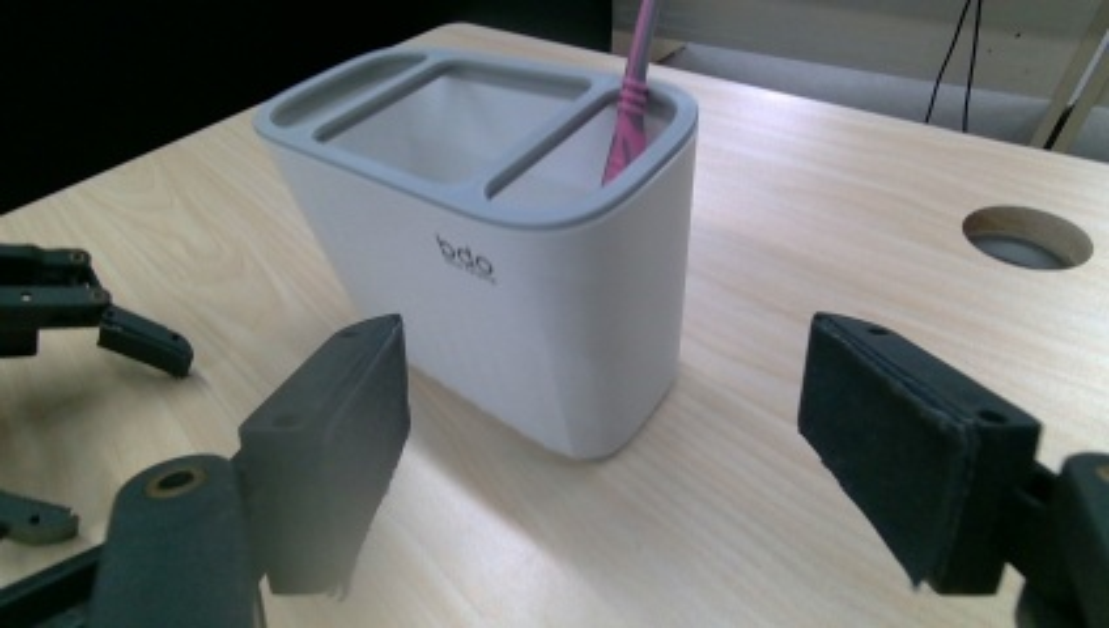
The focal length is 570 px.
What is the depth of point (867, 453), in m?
0.081
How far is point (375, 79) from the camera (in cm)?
23.3
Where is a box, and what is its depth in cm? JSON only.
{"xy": [438, 145], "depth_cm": 24.3}
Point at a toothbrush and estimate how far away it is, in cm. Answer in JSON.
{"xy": [629, 137], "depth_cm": 17.3}
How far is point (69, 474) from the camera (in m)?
0.241
